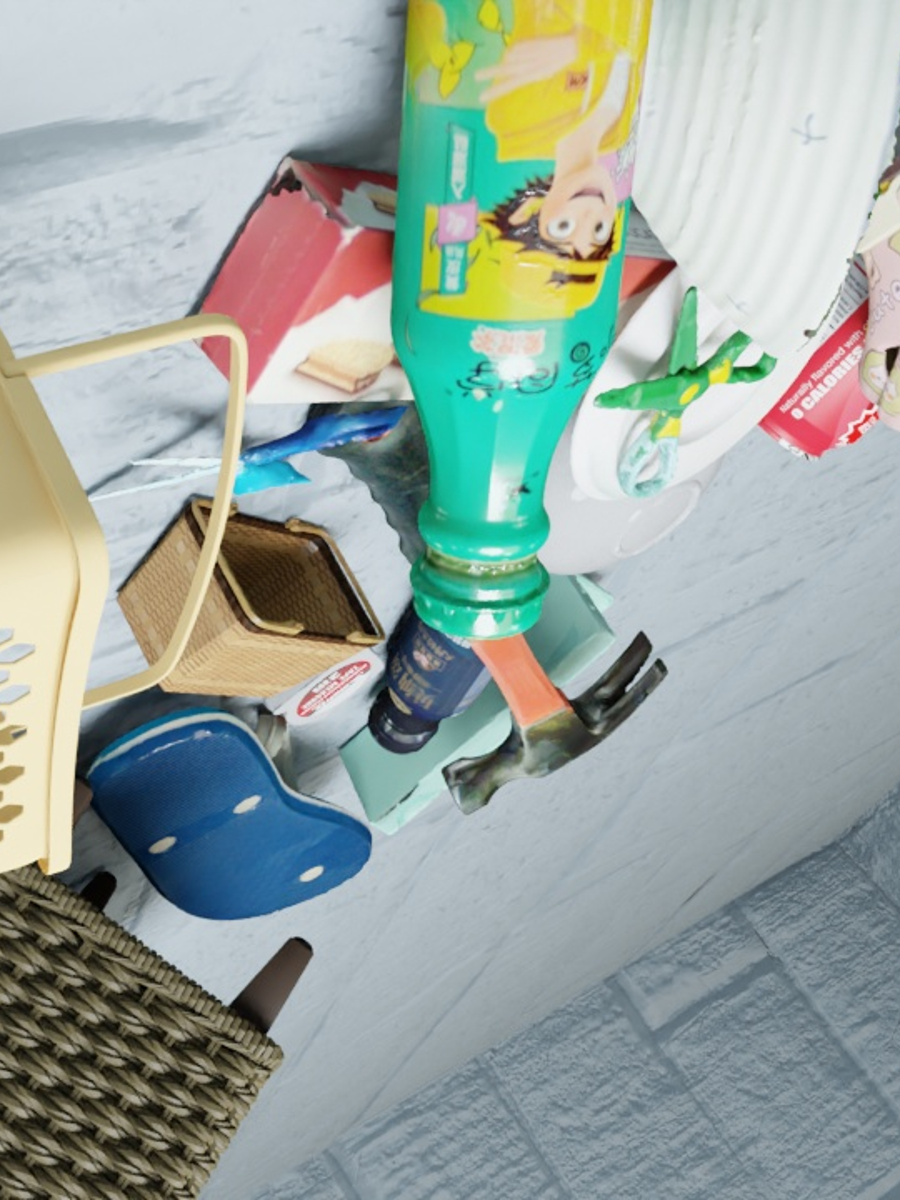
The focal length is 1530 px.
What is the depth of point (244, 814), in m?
0.810
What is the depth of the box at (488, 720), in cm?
94.0
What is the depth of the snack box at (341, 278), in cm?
58.1
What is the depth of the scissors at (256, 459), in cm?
56.2
